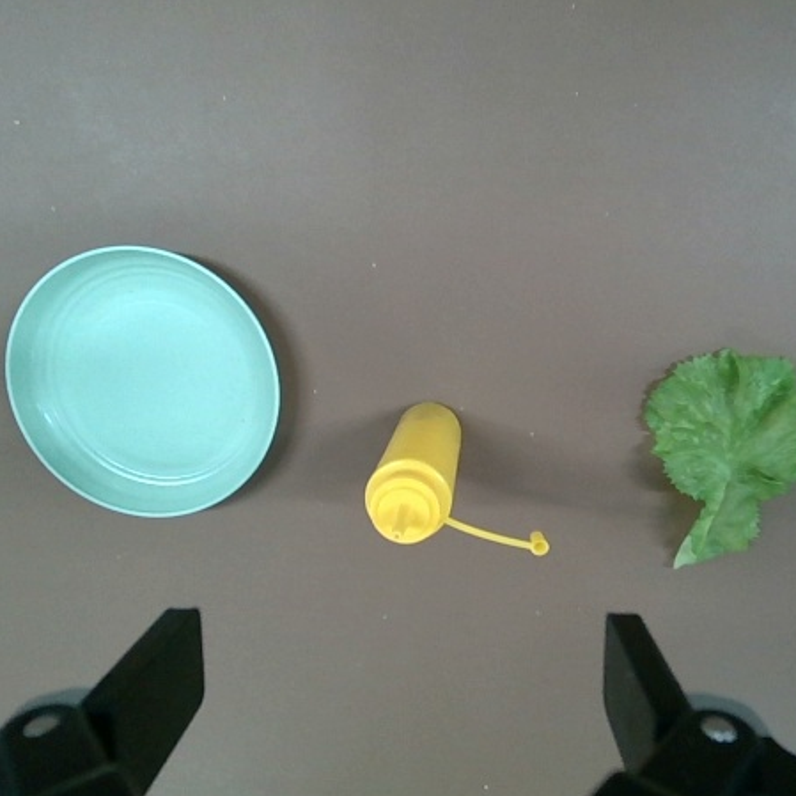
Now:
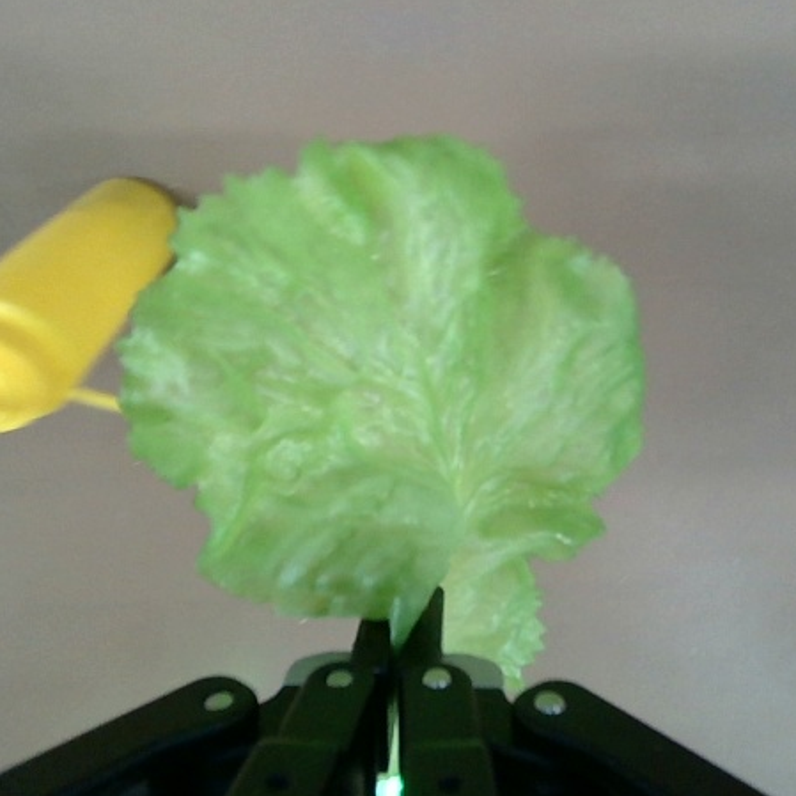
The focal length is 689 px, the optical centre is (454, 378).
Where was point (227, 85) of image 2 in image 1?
[509, 347]
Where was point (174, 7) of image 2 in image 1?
[486, 303]
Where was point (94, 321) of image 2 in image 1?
[453, 482]
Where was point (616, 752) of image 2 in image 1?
on the gripper
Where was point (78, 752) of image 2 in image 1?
on the gripper
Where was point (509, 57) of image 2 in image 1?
[689, 335]
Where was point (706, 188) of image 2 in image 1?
out of view
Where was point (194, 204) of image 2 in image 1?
[472, 420]
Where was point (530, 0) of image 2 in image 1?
[704, 303]
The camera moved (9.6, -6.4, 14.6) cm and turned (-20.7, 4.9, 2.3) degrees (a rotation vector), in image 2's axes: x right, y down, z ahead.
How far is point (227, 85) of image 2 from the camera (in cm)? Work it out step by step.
Same point in image 1: (509, 347)
Lens distortion: small
Corrected for the turn = (509, 347) rotated by (20.7, -4.9, -2.3) degrees = (445, 81)
Parallax in x = 445 - 227 = 218 px
Pixels from centre = 445 - 454 = -9 px
Depth = (focal length * move right - pixels from centre * move ahead) / parallax = (689 * 9.6 - (-9) * 14.6) / 218 = (6614.4 - (-131.4)) / 218 = 6745.8 / 218 = 30.9 cm
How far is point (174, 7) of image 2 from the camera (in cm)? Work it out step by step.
Same point in image 1: (486, 303)
Lens distortion: small
Corrected for the turn = (486, 303) rotated by (20.7, -4.9, -2.3) degrees = (418, 28)
Parallax in x = 418 - 174 = 244 px
Pixels from centre = 418 - 454 = -36 px
Depth = (focal length * move right - pixels from centre * move ahead) / parallax = (689 * 9.6 - (-36) * 14.6) / 244 = (6614.4 - (-525.6)) / 244 = 7140 / 244 = 29.3 cm
